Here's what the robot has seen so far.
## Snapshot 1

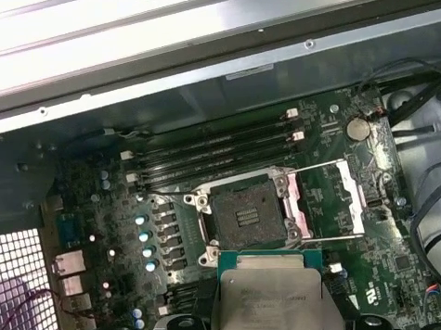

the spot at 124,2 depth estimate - 37.2 centimeters
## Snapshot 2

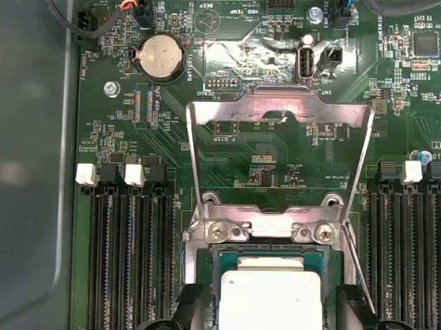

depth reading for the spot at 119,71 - 17.5 centimeters
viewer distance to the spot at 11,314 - 13.8 centimeters
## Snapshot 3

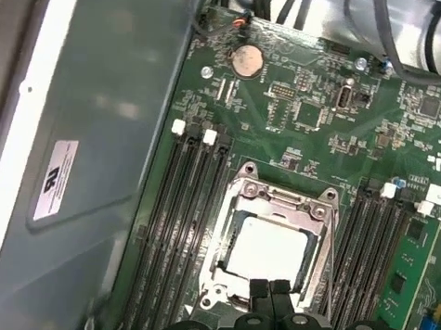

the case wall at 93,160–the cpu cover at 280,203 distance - 12.0 centimeters
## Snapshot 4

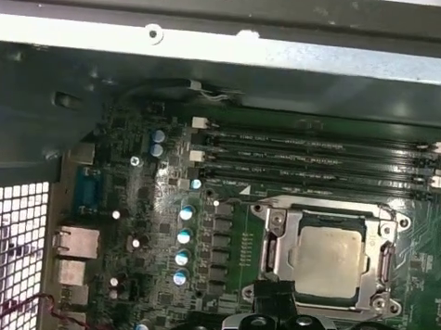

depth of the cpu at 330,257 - 22.6 centimeters
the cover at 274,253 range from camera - 23.1 centimeters
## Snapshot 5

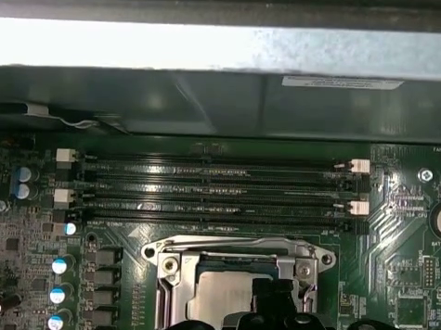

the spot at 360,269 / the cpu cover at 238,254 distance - 6.5 centimeters
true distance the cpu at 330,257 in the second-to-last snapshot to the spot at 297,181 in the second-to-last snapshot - 5.1 centimeters
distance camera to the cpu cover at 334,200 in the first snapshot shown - 31.9 centimeters
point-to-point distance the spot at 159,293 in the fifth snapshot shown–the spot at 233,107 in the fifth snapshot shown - 11.3 centimeters
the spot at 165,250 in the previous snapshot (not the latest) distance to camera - 24.3 centimeters
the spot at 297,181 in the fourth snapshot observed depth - 23.3 centimeters
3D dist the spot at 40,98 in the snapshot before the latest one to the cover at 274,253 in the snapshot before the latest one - 15.7 centimeters
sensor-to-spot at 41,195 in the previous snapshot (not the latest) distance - 20.3 centimeters
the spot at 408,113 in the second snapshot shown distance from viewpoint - 16.1 centimeters
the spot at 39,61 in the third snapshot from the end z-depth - 9.9 centimeters
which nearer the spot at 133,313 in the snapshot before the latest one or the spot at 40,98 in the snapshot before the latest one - the spot at 40,98 in the snapshot before the latest one
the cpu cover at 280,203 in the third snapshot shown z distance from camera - 23.5 centimeters
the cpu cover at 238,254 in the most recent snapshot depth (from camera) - 19.1 centimeters
